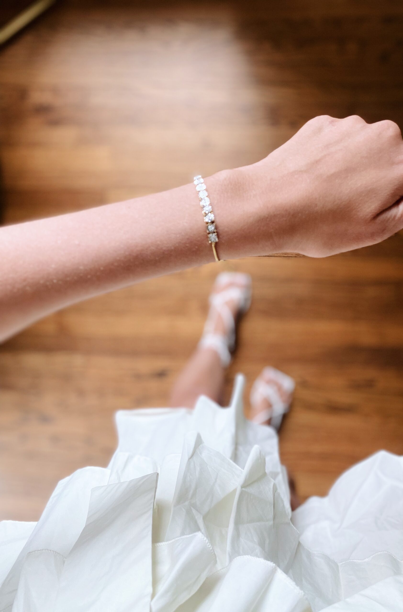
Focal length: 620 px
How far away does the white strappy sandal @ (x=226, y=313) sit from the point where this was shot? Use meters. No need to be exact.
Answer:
Roughly 1.5 m.
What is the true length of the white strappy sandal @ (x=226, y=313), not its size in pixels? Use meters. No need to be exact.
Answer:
Roughly 0.2 m.
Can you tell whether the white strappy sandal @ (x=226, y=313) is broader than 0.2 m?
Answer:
No.
